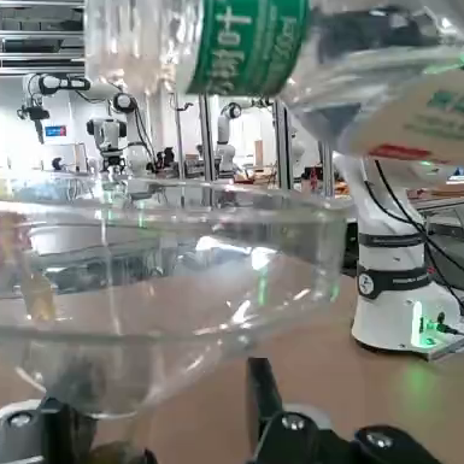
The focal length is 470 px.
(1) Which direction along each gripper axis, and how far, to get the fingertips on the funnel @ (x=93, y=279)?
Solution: 1.2 cm to the left, 4.7 cm up, 5.5 cm back
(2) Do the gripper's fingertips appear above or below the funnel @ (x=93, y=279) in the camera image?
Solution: below
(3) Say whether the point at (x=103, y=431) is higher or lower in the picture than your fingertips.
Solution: lower
